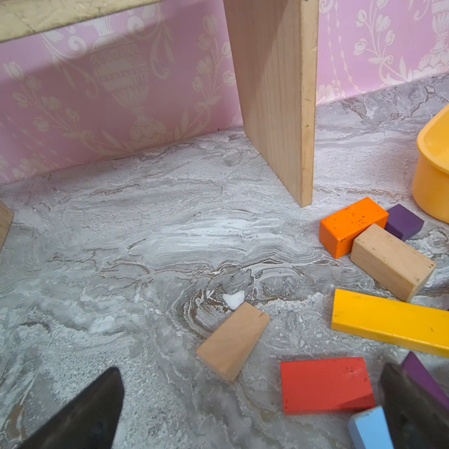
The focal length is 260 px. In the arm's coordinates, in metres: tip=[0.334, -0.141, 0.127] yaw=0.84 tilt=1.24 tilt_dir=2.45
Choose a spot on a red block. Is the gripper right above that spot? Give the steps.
Red block: pixel (326, 385)
Spot straight below the gripper: (271, 434)
Error right in the picture ≈ 0.040 m
Error up in the picture ≈ 0.023 m
Picture right, in the arm's axes = (cos(yaw), sin(yaw)) = (cos(0.84), sin(0.84)) = (0.667, 0.745)
Picture up, in the arm's axes = (-sin(yaw), cos(yaw)) = (-0.745, 0.667)
Move = error right × picture right + error up × picture up = 0.040 × (0.667, 0.745) + 0.023 × (-0.745, 0.667) = (0.010, 0.045) m
Goal = tip + move = (0.334, -0.141) + (0.010, 0.045) = (0.344, -0.096) m
Distance to move = √(0.010² + 0.045²) = 0.046 m
Lined up (within 0.02 m)? 0.046 ≥ 0.02, so no
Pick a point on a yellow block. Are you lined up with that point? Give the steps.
Yellow block: pixel (414, 327)
Spot straight below the gripper: (271, 434)
Error right in the picture ≈ 0.111 m
Error up in the picture ≈ 0.058 m
Picture right, in the arm's axes = (cos(yaw), sin(yaw)) = (cos(0.84), sin(0.84)) = (0.667, 0.745)
Picture up, in the arm's axes = (-sin(yaw), cos(yaw)) = (-0.745, 0.667)
Move = error right × picture right + error up × picture up = 0.111 × (0.667, 0.745) + 0.058 × (-0.745, 0.667) = (0.031, 0.121) m
Goal = tip + move = (0.334, -0.141) + (0.031, 0.121) = (0.365, -0.020) m
Distance to move = √(0.031² + 0.121²) = 0.125 m
Lined up (within 0.02 m)? 0.125 ≥ 0.02, so no
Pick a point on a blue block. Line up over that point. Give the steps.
Blue block: pixel (367, 424)
Spot straight below the gripper: (271, 434)
Error right in the picture ≈ 0.057 m
Error up in the picture ≈ -0.001 m
Picture right, in the arm's axes = (cos(yaw), sin(yaw)) = (cos(0.84), sin(0.84)) = (0.667, 0.745)
Picture up, in the arm's axes = (-sin(yaw), cos(yaw)) = (-0.745, 0.667)
Move = error right × picture right + error up × picture up = 0.057 × (0.667, 0.745) + (-0.001) × (-0.745, 0.667) = (0.039, 0.042) m
Goal = tip + move = (0.334, -0.141) + (0.039, 0.042) = (0.373, -0.099) m
Distance to move = √(0.039² + 0.042²) = 0.057 m
Lined up before the move (within 0.02 m)? 0.057 ≥ 0.02, so no
